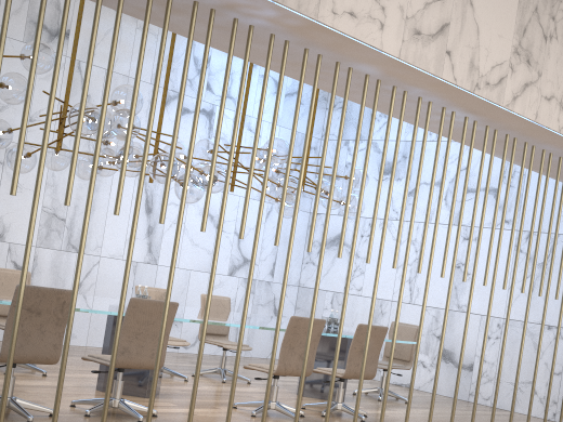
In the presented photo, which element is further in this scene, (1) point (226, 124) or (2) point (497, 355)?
(1) point (226, 124)

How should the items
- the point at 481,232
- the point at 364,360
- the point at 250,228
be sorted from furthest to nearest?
the point at 250,228, the point at 481,232, the point at 364,360

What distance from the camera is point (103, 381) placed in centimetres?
910

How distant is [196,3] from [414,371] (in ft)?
8.35

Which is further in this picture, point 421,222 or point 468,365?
point 421,222

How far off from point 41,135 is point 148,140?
28.8 ft

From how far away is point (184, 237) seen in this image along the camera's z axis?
1428 cm

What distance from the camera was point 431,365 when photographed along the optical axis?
14.0 m

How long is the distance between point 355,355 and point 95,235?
4930 millimetres

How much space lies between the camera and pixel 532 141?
651cm

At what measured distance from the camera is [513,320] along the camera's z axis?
13.1 m

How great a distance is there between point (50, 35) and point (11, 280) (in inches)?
156

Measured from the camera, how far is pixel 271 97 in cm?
1537

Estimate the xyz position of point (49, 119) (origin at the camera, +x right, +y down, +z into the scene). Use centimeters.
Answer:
(-90, -35, 380)

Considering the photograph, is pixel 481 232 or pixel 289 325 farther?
pixel 289 325

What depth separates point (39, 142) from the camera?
41.1 feet

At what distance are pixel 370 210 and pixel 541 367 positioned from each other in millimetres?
3907

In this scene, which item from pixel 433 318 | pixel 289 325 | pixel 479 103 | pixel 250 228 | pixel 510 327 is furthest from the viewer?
pixel 250 228

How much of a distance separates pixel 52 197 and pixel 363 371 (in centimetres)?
826

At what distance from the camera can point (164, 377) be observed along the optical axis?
10996 mm

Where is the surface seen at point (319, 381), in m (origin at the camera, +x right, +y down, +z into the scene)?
(0.45, 1.99, 11.10)

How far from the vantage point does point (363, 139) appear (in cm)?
1561

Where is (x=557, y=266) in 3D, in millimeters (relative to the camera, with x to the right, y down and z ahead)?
(3730, 753, 12822)
